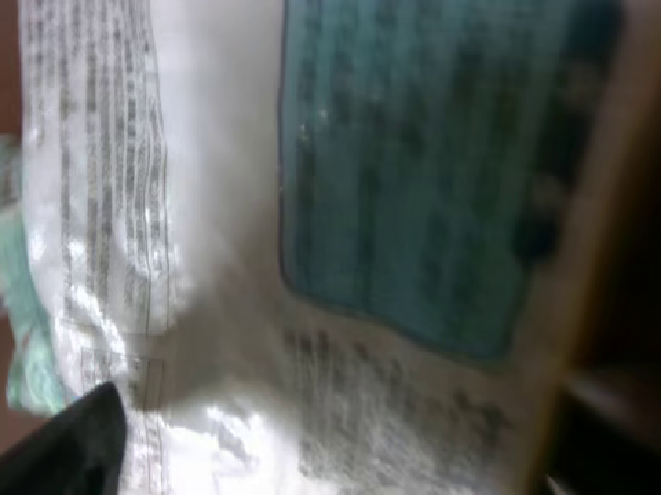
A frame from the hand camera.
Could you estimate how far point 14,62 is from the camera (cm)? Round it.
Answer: About 18cm.
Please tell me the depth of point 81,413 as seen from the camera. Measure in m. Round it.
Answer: About 0.07m.
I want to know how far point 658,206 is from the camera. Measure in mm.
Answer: About 76mm.
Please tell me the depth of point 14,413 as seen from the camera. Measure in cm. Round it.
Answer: About 26cm.
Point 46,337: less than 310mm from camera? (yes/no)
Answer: Yes.
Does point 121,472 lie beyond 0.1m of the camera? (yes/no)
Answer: No.
